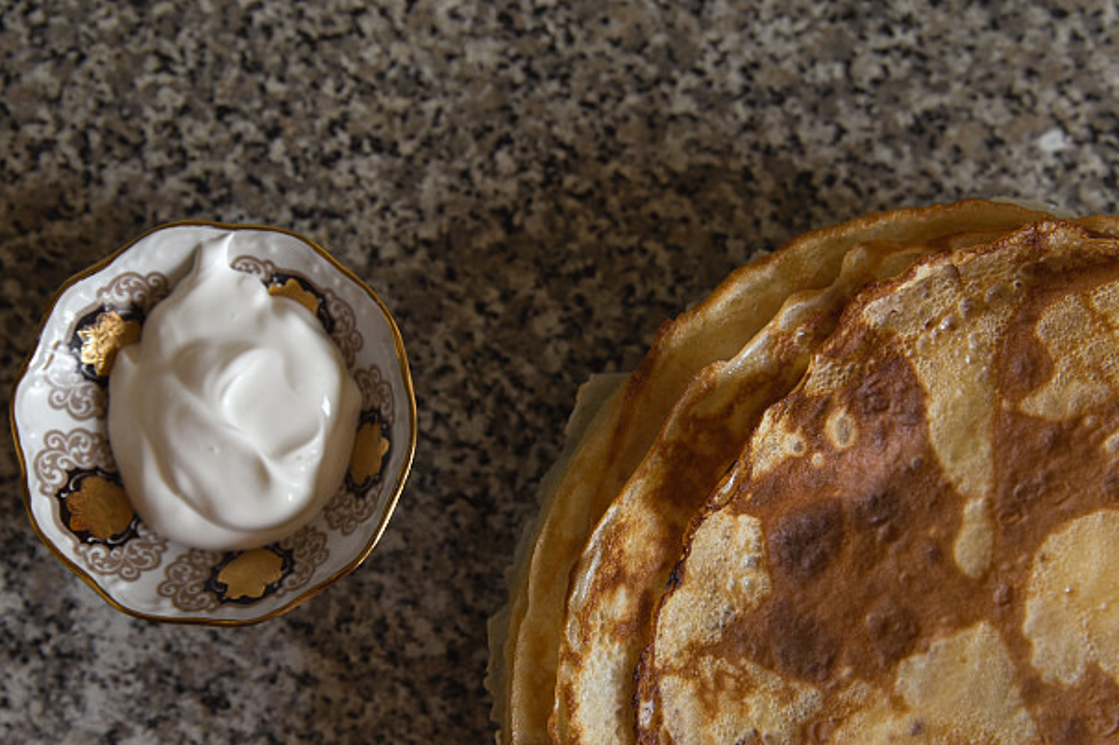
Estimate how far from the lens the porcelain bowl is. 310 mm.
Estimate how far from the lens the top pancake at pixel (x=635, y=594) is. 285 mm.
Estimate how far from the lens the spot at pixel (x=391, y=742) is. 341 mm.
Estimate how far from the lens the spot at pixel (x=881, y=446) is. 279 mm.
Estimate how far from the lens the spot at pixel (x=587, y=671) is. 281 mm.
Estimate how far from the lens the spot at pixel (x=764, y=616) is. 281 mm.
